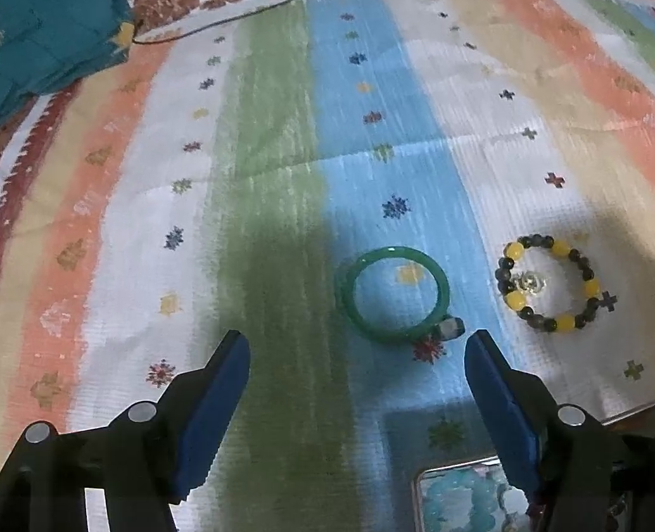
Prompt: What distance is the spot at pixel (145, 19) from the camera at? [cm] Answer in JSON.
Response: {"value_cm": 60.0}

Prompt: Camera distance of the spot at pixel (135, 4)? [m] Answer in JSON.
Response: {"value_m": 0.614}

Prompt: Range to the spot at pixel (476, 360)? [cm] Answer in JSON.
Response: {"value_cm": 10.7}

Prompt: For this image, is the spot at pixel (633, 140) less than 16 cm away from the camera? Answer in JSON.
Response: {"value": false}

